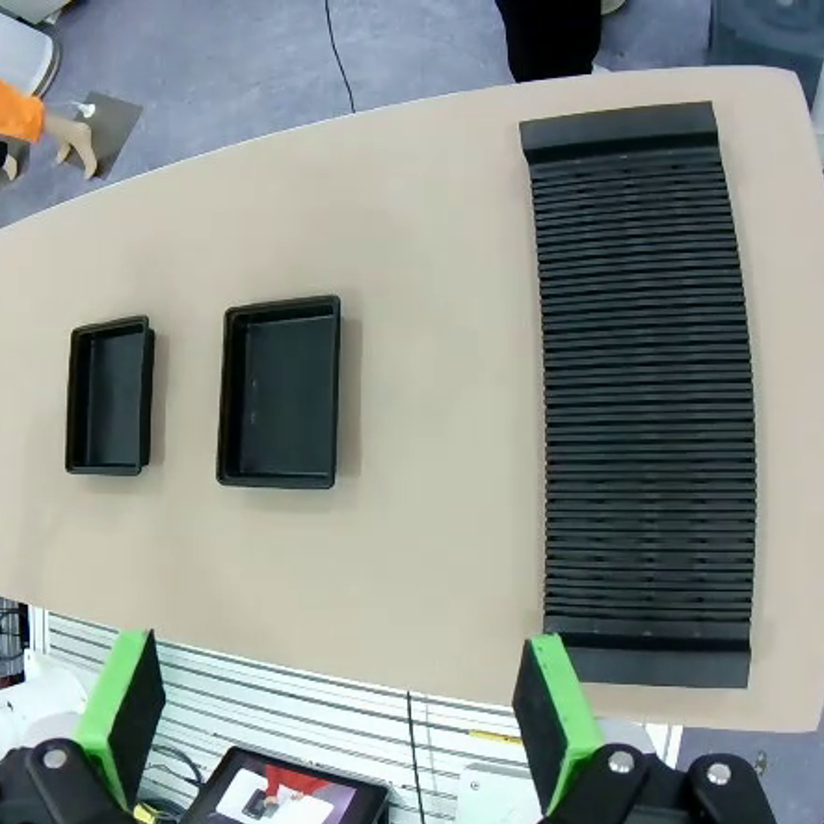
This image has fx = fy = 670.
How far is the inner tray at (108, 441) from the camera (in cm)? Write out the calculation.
Actual size ≈ 18.8 cm
Opposite edges: (107, 472), (112, 322)
Size in pixels = √((112 - 107)² + (472 - 322)²) = 150 px
Depth = focal length × actual size / size in pixels = 670 × 18.8 / 150 = 84.0 cm
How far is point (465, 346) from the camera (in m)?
0.597
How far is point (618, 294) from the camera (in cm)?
50.7
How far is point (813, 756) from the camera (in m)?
1.066
